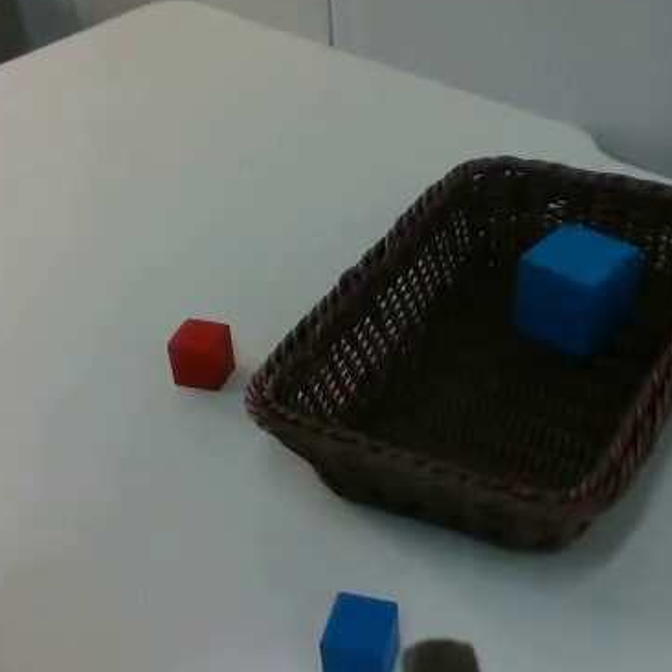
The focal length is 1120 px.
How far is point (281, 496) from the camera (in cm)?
58.6
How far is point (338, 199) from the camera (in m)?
0.818
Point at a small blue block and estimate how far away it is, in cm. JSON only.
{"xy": [362, 636], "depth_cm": 48.0}
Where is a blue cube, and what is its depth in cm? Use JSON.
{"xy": [579, 274], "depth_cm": 61.0}
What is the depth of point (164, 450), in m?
0.617
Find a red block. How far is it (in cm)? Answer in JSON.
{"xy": [199, 347], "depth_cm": 64.0}
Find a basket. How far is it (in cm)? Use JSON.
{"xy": [426, 412], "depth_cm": 61.3}
